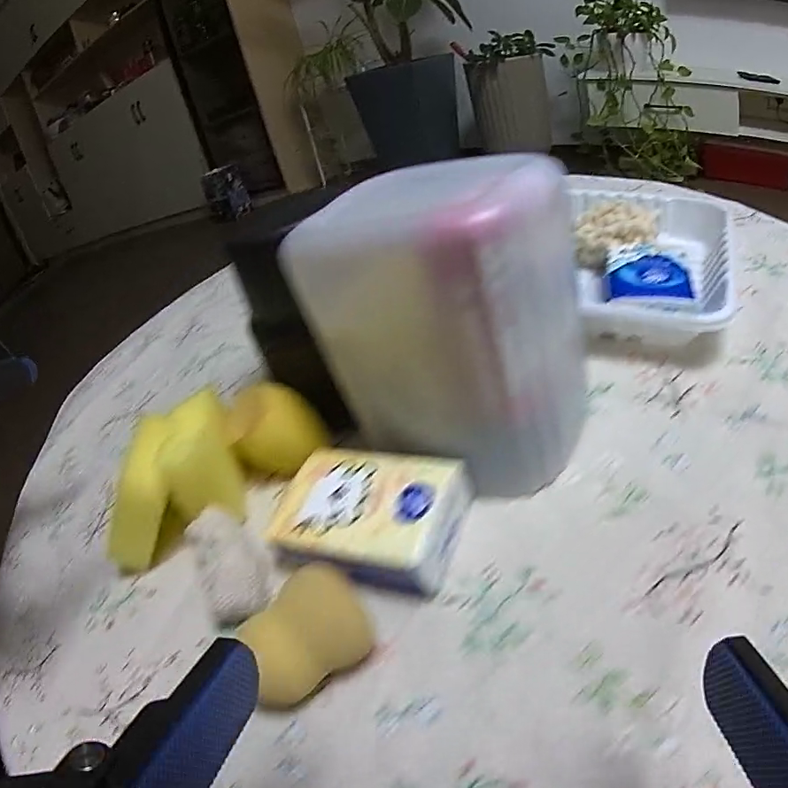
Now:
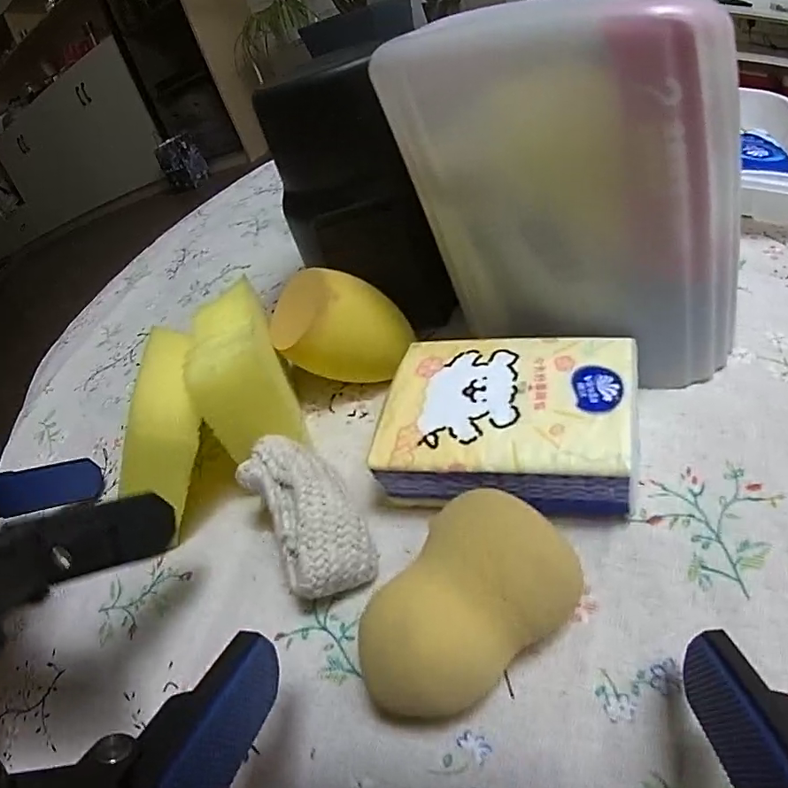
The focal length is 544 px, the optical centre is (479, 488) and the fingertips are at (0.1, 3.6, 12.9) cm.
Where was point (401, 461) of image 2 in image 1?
[281, 539]
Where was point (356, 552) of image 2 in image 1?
[248, 595]
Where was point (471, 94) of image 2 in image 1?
[339, 282]
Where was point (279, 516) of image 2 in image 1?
[207, 564]
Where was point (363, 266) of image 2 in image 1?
[300, 380]
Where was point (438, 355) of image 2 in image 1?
[328, 462]
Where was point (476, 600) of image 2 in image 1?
[296, 641]
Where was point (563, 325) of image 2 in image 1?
[419, 447]
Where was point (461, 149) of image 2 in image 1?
[338, 318]
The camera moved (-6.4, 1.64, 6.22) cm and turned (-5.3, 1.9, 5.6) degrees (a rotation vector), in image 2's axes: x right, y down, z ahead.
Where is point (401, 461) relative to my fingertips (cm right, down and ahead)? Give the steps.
Same point in image 1: (281, 539)
Lens distortion: too large to triangulate
Estimated depth ≈ 14.7 cm
Right of the camera = (x − centre x) × depth / focal length = (401 − 479) × 14.7 / 544 = -2.1 cm
Down from the camera = (y − centre y) × depth / focal length = (461 − 488) × 14.7 / 544 = -0.7 cm
Offset = (right, down, depth) − fingertips = (-2.1, -0.7, 14.7) − (0.1, 3.6, 12.9) = (-2.2, -4.3, 1.8) cm
If I closed now, would that point be between the fingertips? no
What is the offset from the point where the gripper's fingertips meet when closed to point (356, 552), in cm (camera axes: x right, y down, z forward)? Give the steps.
Same point in image 1: (248, 595)
Lens distortion: too large to triangulate
Estimated depth ≈ 14.5 cm
Right of the camera = (x − centre x) × depth / focal length = (356 − 479) × 14.5 / 544 = -3.3 cm
Down from the camera = (y − centre y) × depth / focal length = (552 − 488) × 14.5 / 544 = 1.7 cm
Offset = (right, down, depth) − fingertips = (-3.3, 1.7, 14.5) − (0.1, 3.6, 12.9) = (-3.4, -1.9, 1.6) cm
If I closed now, would that point be between the fingertips? no
